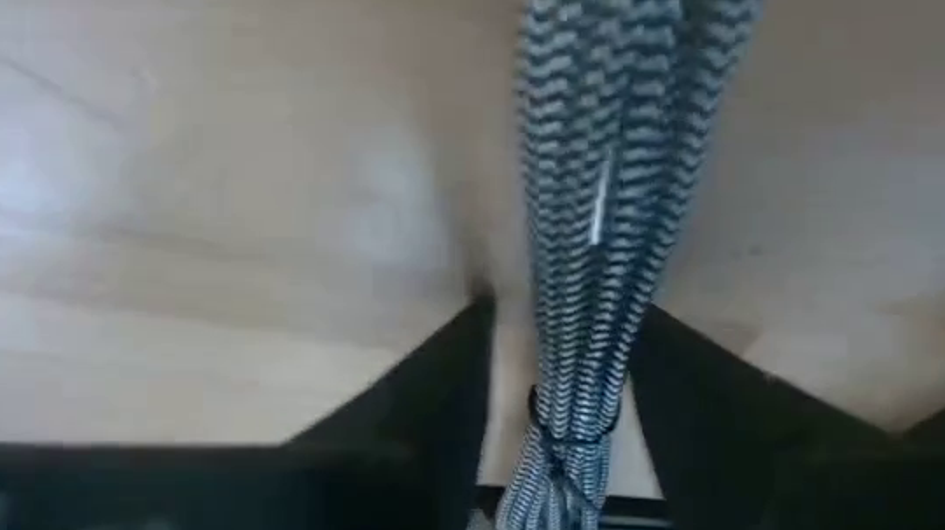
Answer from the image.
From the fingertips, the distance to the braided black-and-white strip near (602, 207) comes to 3.0 centimeters.
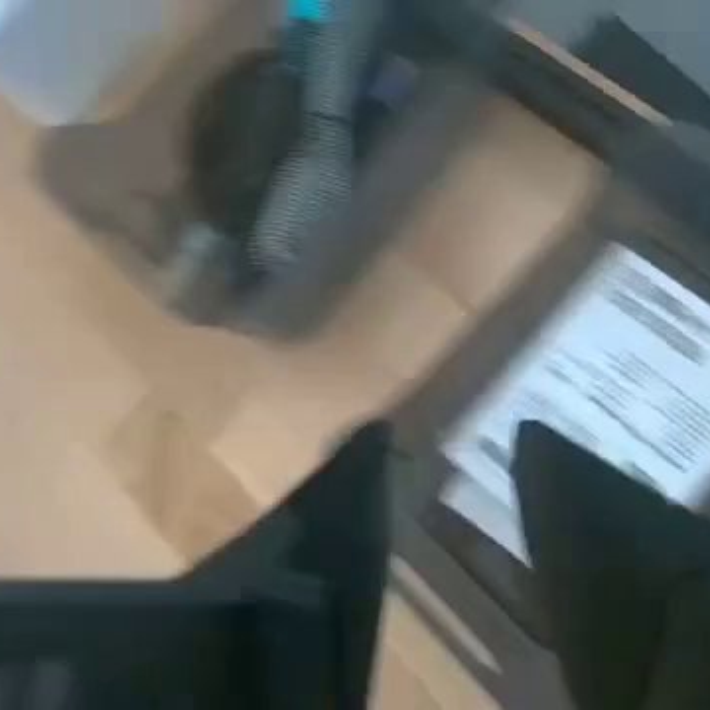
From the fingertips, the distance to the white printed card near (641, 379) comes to 14.6 centimeters.
